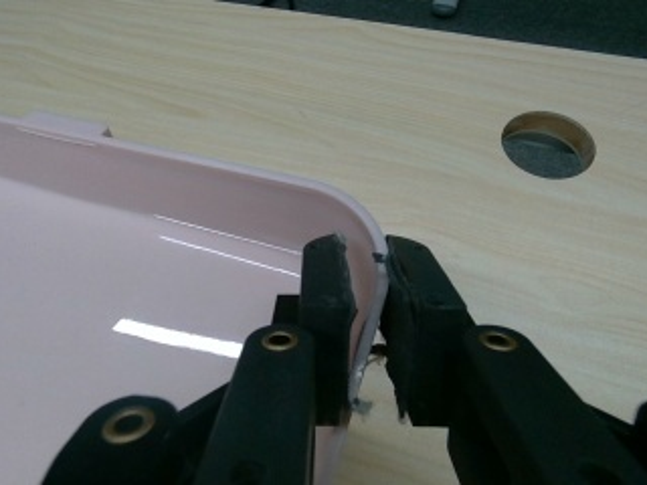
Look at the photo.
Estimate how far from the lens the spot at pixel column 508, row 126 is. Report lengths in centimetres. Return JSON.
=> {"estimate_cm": 25.8}
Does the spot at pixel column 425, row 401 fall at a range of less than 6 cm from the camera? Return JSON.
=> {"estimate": false}
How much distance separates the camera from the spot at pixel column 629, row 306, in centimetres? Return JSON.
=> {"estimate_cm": 19.7}
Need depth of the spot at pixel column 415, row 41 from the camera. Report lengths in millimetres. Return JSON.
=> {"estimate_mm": 299}
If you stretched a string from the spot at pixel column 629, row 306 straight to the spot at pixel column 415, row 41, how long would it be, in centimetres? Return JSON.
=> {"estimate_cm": 20.9}
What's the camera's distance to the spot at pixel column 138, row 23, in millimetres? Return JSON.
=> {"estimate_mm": 334}
